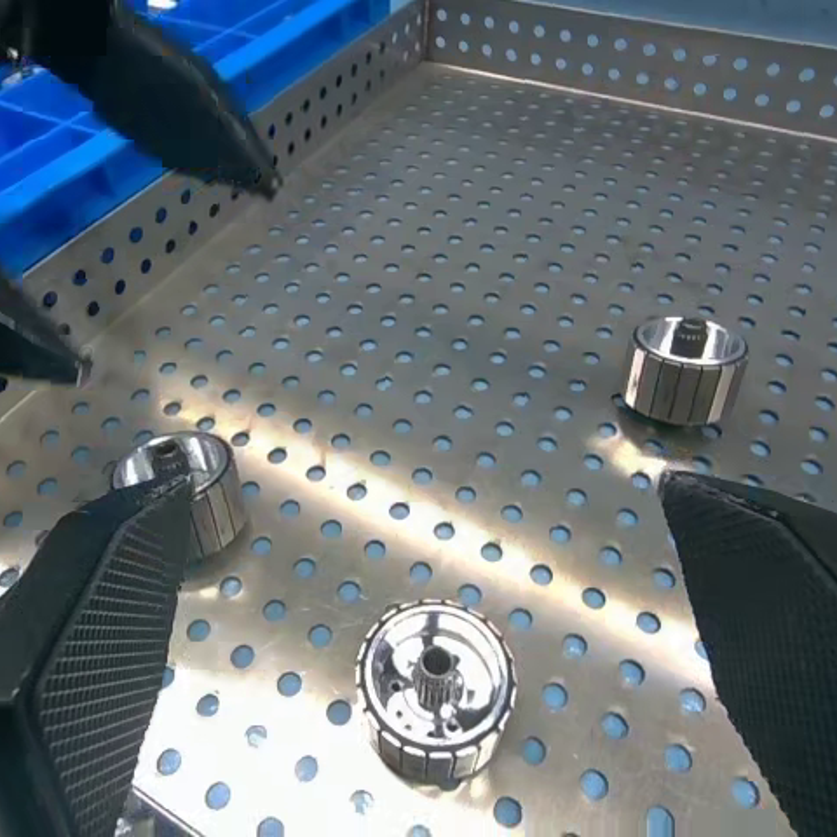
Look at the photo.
What's the metal roller at pixel (684, 365)'s width in centimetres?
Answer:
Approx. 3.6 cm.
